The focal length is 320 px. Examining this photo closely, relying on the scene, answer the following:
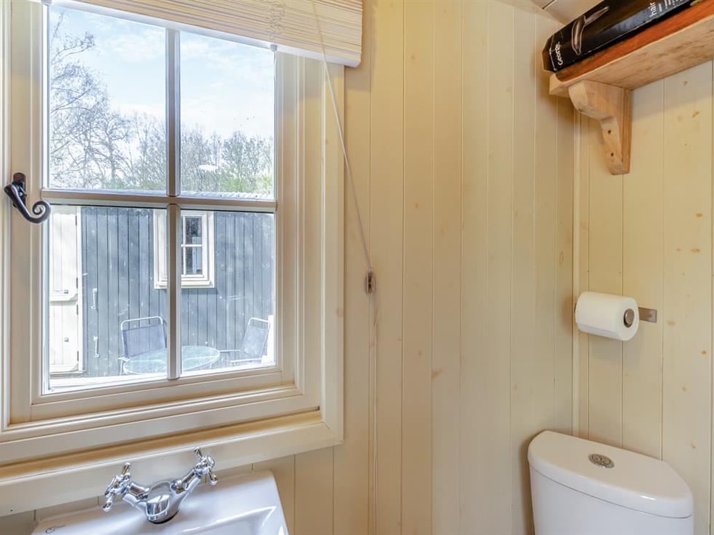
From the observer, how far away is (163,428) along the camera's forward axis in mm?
652

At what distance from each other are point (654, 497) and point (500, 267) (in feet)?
2.00

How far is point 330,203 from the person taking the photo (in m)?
0.75

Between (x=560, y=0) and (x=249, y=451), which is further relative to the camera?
(x=560, y=0)

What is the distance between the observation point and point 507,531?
37.7 inches

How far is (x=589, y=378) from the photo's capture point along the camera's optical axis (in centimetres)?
102

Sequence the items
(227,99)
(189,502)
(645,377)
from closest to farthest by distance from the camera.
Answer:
(189,502) < (227,99) < (645,377)

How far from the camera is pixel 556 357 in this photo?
1027mm

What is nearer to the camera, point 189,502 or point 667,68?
point 189,502

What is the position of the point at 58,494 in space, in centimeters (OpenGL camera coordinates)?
(-52, -39, -55)

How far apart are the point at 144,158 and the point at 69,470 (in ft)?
2.01

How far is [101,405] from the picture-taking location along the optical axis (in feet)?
2.12

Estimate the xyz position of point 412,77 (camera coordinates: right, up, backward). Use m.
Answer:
(0.14, 0.49, -0.83)

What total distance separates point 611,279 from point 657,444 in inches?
18.0

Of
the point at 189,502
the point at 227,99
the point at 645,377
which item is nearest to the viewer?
the point at 189,502

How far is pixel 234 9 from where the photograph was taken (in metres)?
0.64

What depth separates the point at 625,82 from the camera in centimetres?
85

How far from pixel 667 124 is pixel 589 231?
33 centimetres

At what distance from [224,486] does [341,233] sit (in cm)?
59

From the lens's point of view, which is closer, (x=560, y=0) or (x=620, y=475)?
(x=620, y=475)

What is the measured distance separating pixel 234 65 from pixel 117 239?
1.57 feet

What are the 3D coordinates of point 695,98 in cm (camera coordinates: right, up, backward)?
(83, 42, -78)

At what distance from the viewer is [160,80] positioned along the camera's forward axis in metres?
0.70
